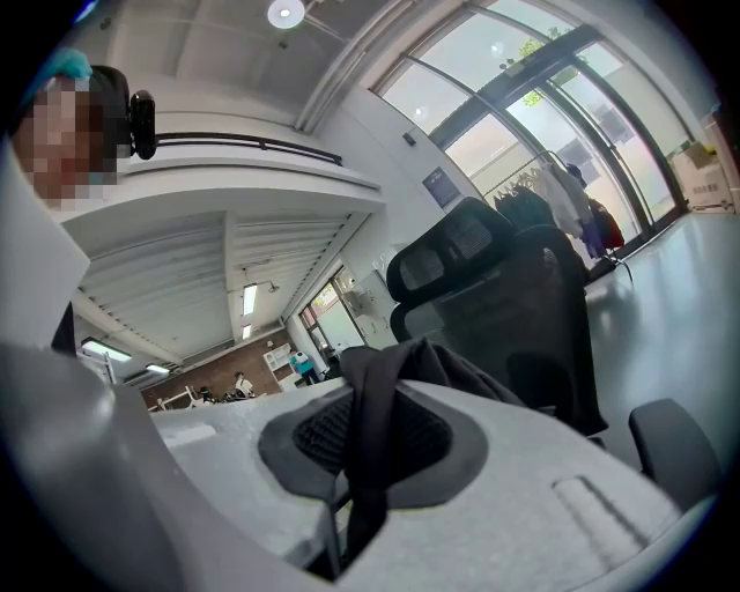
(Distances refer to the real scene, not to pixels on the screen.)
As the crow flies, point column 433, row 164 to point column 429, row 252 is 2.09 m.
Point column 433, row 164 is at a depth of 1.86 m.
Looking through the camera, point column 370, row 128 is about 2.18 m away.
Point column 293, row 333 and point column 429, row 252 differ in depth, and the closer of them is point column 429, row 252.
